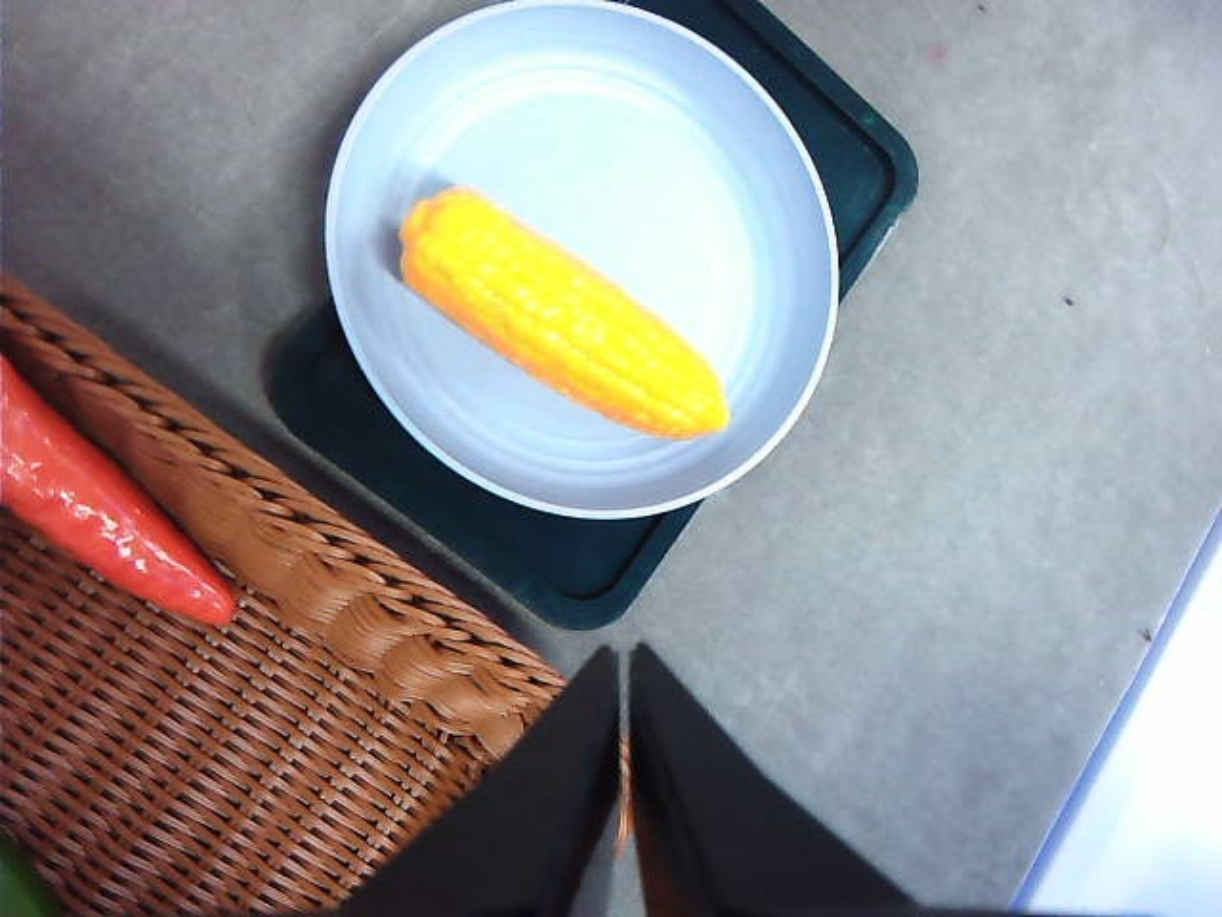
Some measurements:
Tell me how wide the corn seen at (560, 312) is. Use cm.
roughly 4.7 cm
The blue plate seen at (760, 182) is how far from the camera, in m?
roughly 0.370 m
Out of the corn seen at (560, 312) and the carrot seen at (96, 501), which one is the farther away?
the corn
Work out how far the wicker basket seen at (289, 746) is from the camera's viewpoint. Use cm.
roughly 30.5 cm
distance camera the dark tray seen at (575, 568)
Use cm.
roughly 34.7 cm
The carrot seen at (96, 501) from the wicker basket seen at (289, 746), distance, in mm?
roughly 105 mm
